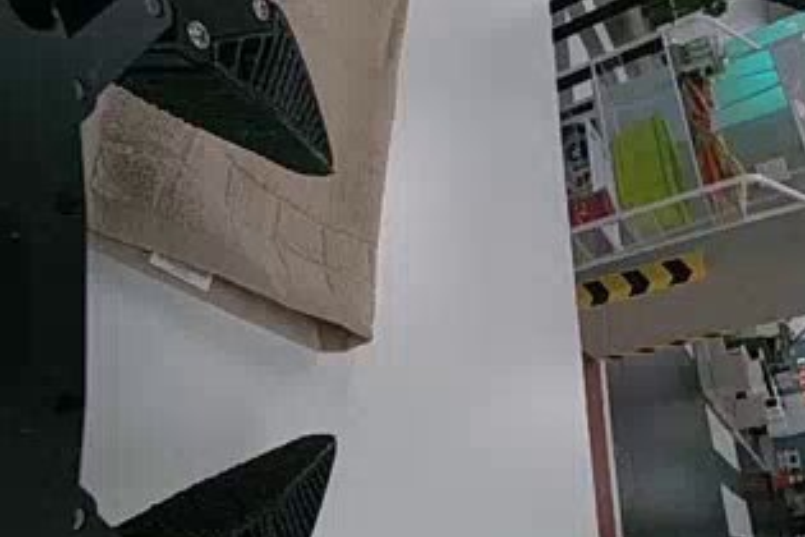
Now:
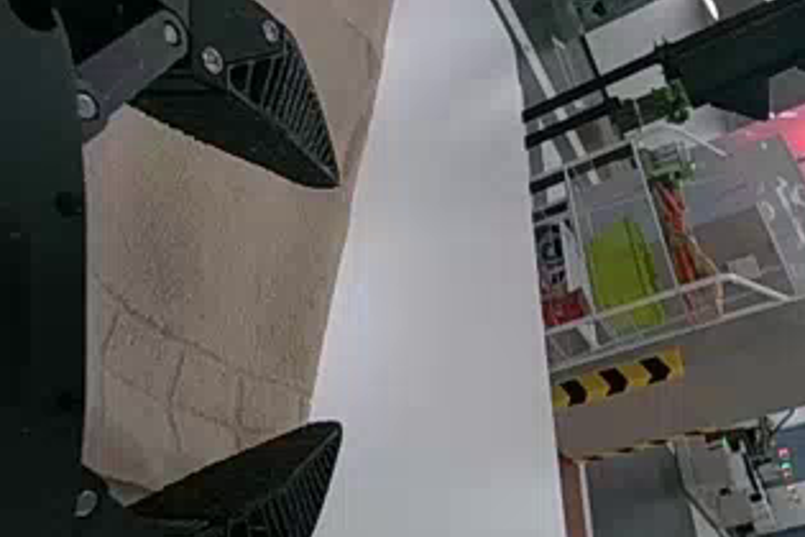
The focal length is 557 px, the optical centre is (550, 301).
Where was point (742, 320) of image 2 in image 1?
[765, 223]
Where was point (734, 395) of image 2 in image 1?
[754, 298]
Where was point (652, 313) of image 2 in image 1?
[676, 214]
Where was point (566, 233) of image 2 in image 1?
[591, 134]
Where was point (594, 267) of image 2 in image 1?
[619, 166]
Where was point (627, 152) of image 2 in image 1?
[657, 46]
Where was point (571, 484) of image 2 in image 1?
[593, 384]
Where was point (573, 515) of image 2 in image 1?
[593, 409]
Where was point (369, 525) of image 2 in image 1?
[421, 353]
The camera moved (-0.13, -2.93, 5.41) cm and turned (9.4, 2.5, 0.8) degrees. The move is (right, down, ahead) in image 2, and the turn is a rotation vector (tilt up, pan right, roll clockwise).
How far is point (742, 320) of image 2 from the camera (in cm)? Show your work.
Same point in image 1: (765, 223)
Lens distortion: small
Corrected for the turn = (765, 223) rotated by (-9.4, -2.5, -0.8) degrees = (735, 313)
Shift in x = 735 - 742 = -7 px, too small to triangulate
Depth by eye ≈ 230.2 cm
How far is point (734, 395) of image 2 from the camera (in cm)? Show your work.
Same point in image 1: (754, 298)
Lens distortion: small
Corrected for the turn = (754, 298) rotated by (-9.4, -2.5, -0.8) degrees = (730, 387)
Shift in y = 387 - 395 = -8 px, too small to triangulate
Depth by eye ≈ 263.0 cm
